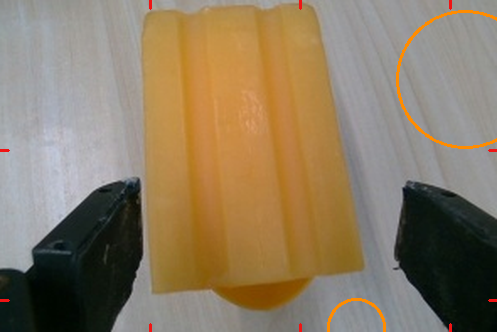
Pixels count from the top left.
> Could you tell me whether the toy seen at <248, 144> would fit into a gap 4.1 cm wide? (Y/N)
N
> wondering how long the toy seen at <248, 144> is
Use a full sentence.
The actual length of the toy seen at <248, 144> is close to 12.3 cm.
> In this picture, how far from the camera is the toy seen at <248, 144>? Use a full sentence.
Seen from the camera, the toy seen at <248, 144> lies at a depth of 13.1 cm.
